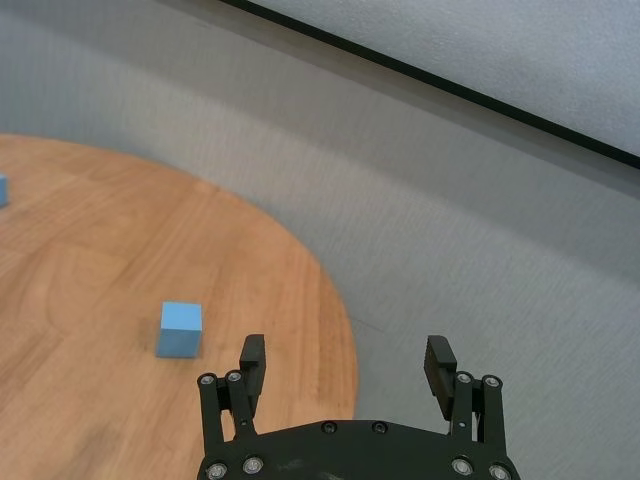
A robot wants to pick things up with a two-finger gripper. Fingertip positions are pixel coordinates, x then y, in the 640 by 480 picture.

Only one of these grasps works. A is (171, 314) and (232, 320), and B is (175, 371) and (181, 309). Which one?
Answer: B

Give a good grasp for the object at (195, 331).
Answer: [[142, 335], [210, 339]]

